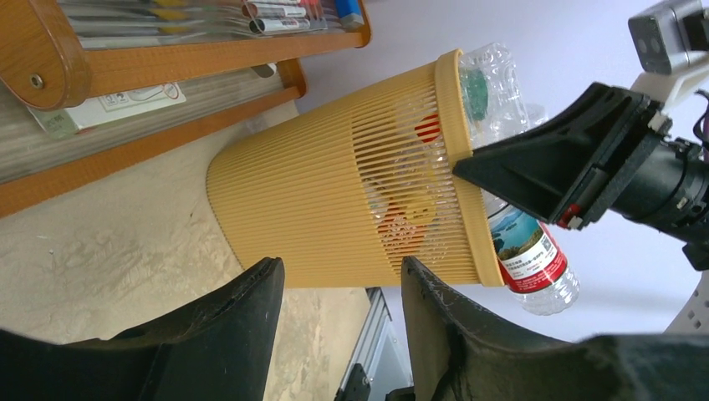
Would it be wrong to say the gripper is to the right of the bottle at 540,279 in the wrist camera image? -> Yes.
If every pixel's y were replaced by height minus y, which side would the white box at 67,121 land on, left or right? -> Left.
